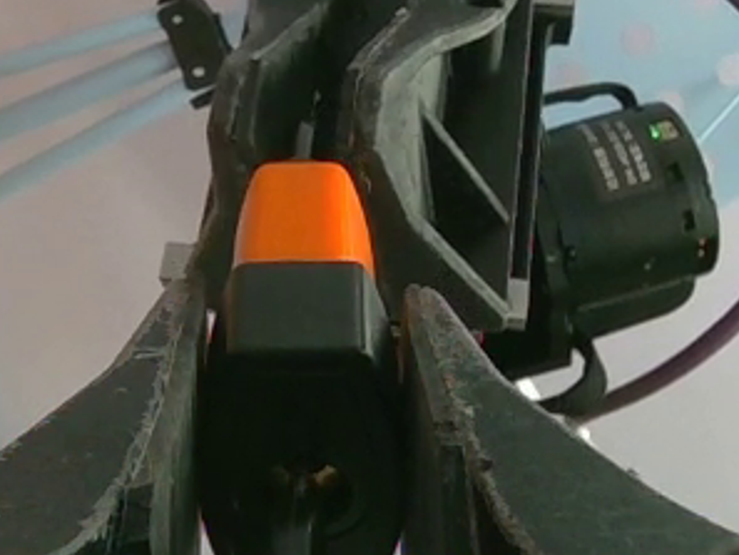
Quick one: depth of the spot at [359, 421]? 11.7 cm or so.
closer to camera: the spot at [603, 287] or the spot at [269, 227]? The spot at [269, 227], by the look of it.
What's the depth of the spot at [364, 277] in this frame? About 12.4 cm.
